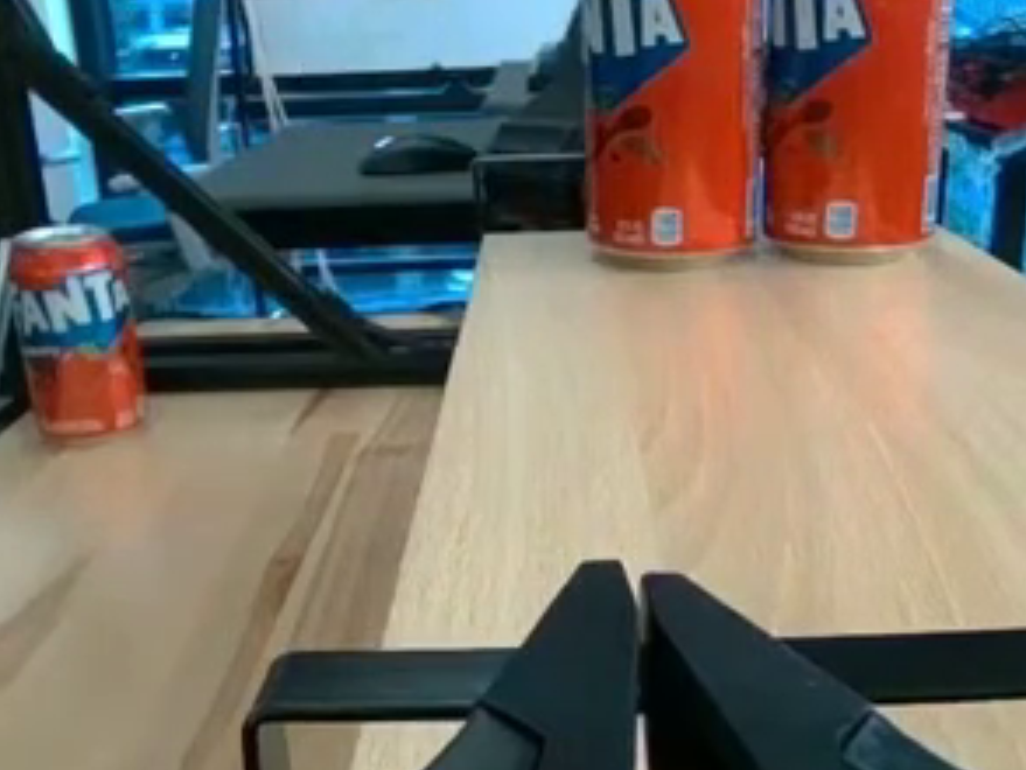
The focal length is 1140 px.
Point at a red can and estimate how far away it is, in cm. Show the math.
Location: (75, 330)
Edges: (61, 224), (91, 432)
Span in pixels = sqrt((91 - 61)^2 + (432 - 224)^2) = 210 px
Physical span ≈ 12.8 cm
Distance = focal length * physical span / span in pixels = 1140 * 12.8 / 210 = 69.5 cm
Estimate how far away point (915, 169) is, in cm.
41.3
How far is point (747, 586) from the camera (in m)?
0.20
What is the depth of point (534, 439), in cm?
26.9
